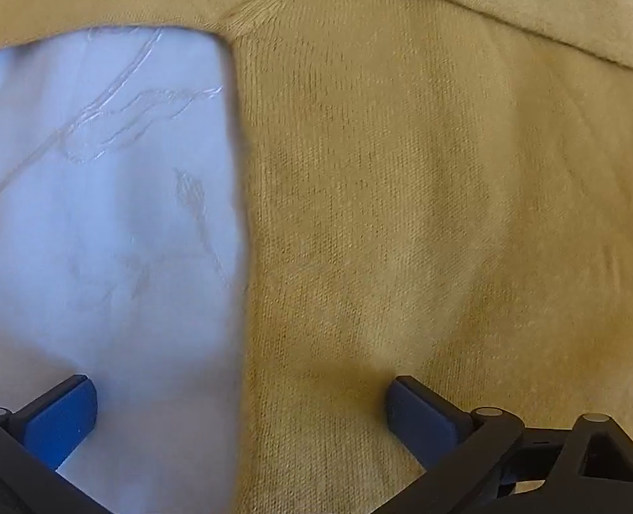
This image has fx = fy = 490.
point (199, 503) observed depth: 119 millimetres
the mustard-yellow knit sweater at pixel (445, 199) distance to camera: 155 millimetres
